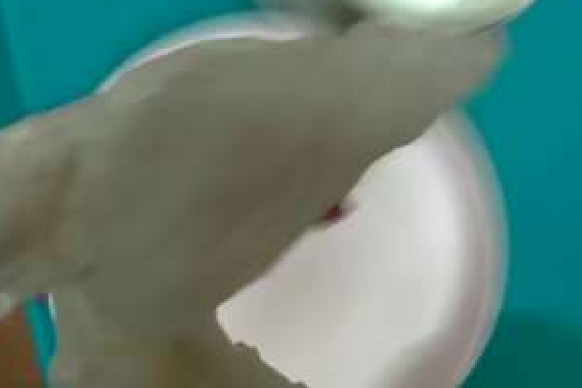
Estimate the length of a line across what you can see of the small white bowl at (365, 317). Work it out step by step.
True size ≈ 8.0 cm
Edges: (341, 220), (473, 363)
Size in the image = √((473 - 341)² + (363 - 220)²) = 195 px
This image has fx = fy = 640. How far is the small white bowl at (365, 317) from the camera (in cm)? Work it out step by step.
Depth = focal length × true size / size in the image = 640 × 8.0 / 195 = 26.3 cm
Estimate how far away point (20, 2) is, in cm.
28.0
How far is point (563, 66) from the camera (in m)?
0.247
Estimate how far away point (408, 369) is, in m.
0.276
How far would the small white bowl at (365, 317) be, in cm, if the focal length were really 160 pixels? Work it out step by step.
Depth = focal length × true size / size in the image = 160 × 8.0 / 195 = 6.6 cm
